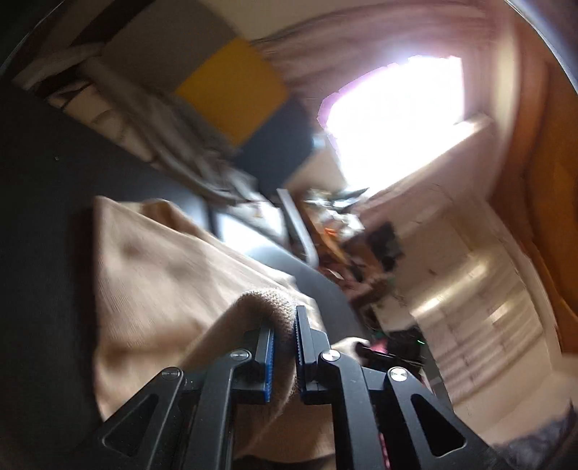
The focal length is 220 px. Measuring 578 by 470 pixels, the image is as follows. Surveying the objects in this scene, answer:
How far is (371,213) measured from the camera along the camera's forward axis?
187.7 centimetres

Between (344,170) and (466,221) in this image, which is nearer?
(344,170)

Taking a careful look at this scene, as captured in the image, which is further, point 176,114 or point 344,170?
point 344,170

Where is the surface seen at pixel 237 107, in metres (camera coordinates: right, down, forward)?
(-0.182, -0.586, 0.725)

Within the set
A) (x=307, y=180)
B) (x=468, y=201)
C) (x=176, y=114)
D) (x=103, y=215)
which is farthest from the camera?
(x=468, y=201)

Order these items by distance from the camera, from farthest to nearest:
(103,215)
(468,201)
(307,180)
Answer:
1. (468,201)
2. (307,180)
3. (103,215)

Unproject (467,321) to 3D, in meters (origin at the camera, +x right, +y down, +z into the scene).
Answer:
(2.652, 0.949, 2.281)

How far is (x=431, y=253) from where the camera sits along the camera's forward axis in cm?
277.7

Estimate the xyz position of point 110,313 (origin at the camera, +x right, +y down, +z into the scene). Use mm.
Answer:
(-137, 45, 131)

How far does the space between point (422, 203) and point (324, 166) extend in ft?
4.81

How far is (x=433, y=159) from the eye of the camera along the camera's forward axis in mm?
1547

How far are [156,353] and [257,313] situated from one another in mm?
116

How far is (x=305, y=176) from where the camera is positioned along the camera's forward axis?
1.50 meters

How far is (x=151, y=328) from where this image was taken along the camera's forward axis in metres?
0.16

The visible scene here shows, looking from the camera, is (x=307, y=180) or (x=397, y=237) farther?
(x=397, y=237)

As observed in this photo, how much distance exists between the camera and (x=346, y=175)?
5.461ft

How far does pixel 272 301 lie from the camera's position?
108mm

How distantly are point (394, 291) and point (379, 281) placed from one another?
19.89 inches

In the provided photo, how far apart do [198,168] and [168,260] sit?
1.572 ft

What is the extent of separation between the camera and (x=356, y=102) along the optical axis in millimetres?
1048

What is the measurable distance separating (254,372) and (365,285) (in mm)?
2680

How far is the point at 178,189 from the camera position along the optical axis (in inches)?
13.83

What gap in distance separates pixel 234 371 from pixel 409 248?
342.4cm
